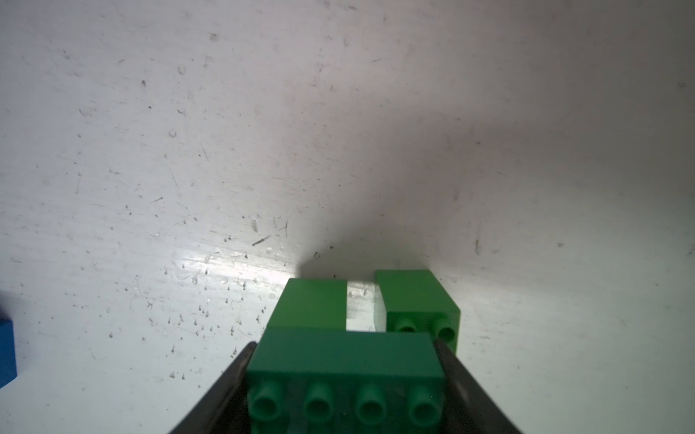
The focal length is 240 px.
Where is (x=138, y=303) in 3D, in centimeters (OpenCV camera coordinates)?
(-12.0, 4.8, 14.1)

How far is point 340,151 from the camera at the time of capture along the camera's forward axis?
12.5 centimetres

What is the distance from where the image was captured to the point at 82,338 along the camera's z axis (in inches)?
5.70

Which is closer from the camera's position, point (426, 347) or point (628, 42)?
point (426, 347)

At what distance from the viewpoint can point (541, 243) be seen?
137 millimetres

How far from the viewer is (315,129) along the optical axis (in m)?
0.122

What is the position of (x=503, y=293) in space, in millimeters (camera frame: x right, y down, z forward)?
(93, 43, 143)

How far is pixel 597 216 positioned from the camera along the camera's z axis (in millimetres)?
134

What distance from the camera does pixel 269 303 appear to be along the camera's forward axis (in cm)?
14.3

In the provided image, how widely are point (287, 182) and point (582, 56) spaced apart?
0.513 ft

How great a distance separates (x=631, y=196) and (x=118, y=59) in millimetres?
269

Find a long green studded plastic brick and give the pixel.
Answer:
(340, 376)

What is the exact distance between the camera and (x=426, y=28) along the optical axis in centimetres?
11.5

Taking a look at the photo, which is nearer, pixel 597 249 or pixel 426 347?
pixel 426 347

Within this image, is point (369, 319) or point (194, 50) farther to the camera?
point (369, 319)

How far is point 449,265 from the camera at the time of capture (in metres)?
0.139

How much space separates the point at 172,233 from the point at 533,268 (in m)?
0.203

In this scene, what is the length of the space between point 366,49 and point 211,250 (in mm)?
126
